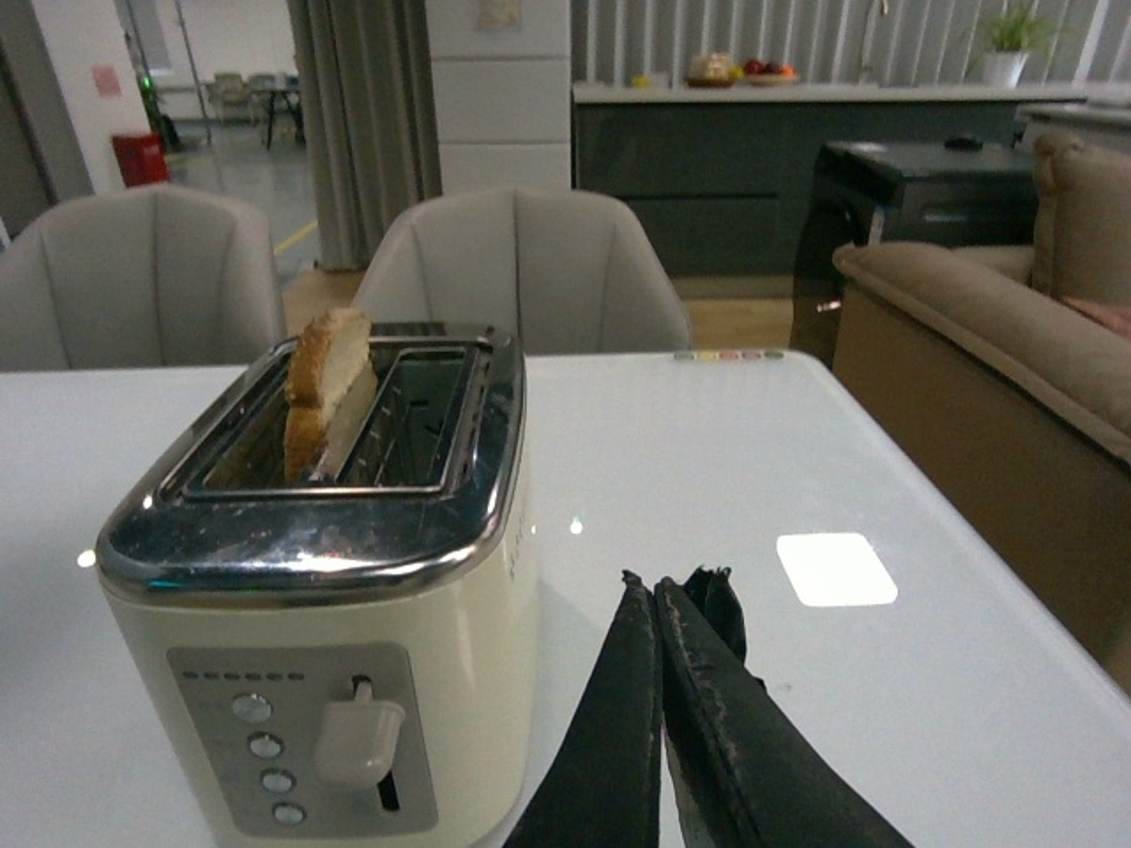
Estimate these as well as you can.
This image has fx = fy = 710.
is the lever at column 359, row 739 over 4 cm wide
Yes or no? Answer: no
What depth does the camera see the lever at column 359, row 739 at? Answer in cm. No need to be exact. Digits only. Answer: 23
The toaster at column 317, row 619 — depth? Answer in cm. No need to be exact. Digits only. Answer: 23
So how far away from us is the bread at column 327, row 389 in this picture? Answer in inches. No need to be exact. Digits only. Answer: 12
